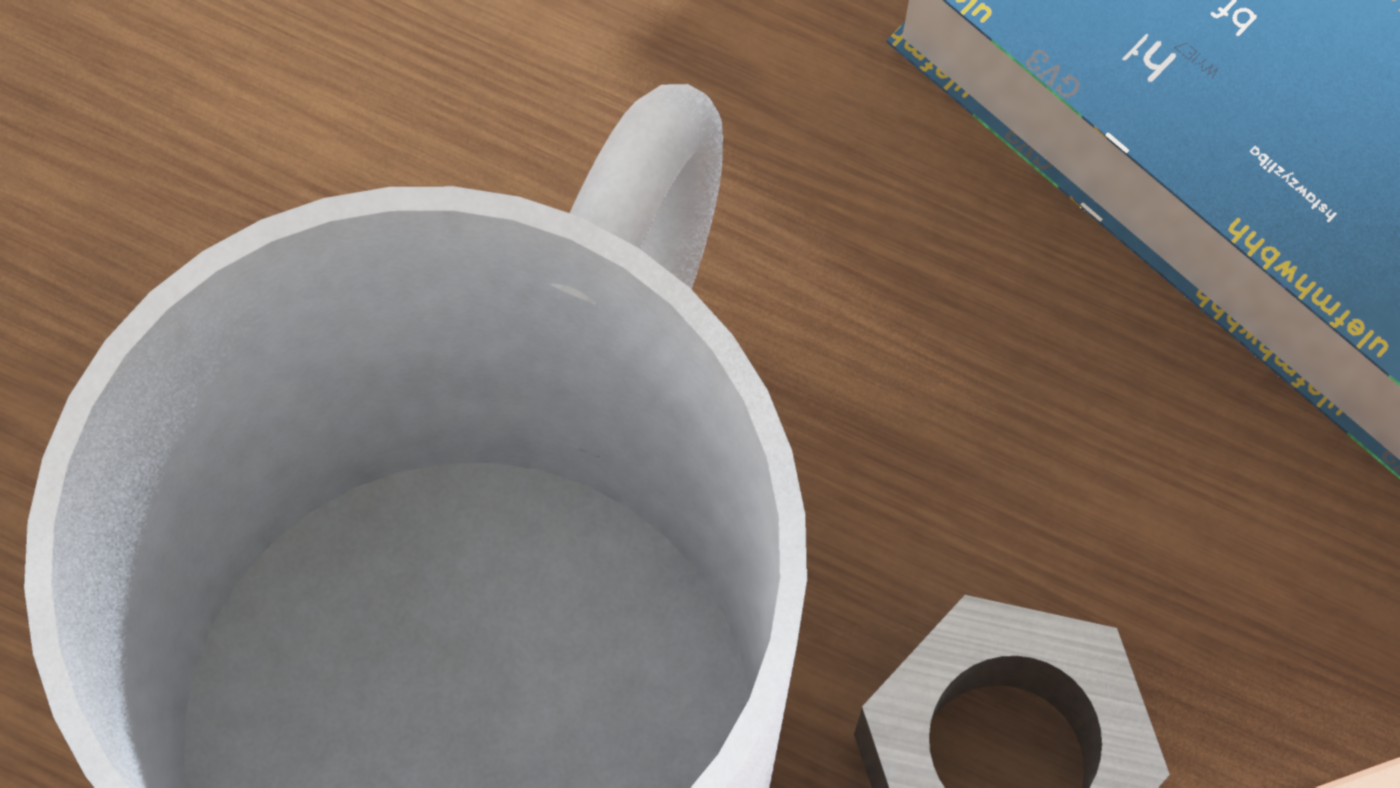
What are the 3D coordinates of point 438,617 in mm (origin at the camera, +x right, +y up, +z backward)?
(-39, -33, -475)

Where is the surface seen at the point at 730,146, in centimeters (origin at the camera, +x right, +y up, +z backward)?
(0.5, 3.9, -50.2)

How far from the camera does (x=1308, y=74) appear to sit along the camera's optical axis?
0.475 m

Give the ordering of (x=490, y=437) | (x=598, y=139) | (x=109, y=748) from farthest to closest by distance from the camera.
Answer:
(x=598, y=139)
(x=490, y=437)
(x=109, y=748)

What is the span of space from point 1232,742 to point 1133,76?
10.0 centimetres

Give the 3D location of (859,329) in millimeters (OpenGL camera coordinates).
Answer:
(25, 10, -494)

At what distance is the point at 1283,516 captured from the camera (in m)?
0.486

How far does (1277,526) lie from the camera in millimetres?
485

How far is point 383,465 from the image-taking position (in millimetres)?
476

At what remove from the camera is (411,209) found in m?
0.379

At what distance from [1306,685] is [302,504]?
152 mm

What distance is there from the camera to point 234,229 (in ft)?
1.631

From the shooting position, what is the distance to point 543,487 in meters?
0.481

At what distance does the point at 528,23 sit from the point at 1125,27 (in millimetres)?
96

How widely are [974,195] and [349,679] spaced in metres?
0.123

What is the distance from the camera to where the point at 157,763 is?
1.430ft

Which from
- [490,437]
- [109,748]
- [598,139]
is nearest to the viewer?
[109,748]

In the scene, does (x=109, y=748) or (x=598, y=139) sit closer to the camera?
(x=109, y=748)

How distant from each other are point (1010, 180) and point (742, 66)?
0.151 ft

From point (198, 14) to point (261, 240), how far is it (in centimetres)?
14.0

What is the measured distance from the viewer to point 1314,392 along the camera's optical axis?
0.491 metres

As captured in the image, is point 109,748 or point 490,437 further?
point 490,437

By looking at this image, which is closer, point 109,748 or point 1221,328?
point 109,748
